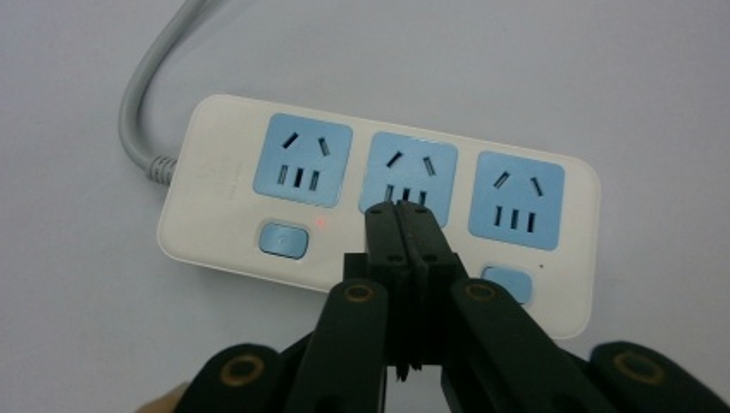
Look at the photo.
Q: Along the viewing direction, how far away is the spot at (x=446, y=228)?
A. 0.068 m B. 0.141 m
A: B
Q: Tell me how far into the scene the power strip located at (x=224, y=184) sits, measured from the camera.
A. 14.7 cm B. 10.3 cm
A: A
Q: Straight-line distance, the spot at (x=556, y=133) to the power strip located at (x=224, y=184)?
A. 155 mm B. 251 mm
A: A
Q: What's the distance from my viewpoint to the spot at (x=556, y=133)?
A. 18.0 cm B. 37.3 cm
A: A
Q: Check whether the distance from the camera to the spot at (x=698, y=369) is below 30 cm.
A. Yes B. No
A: A
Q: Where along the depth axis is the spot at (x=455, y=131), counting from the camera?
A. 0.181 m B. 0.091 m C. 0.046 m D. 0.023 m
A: A
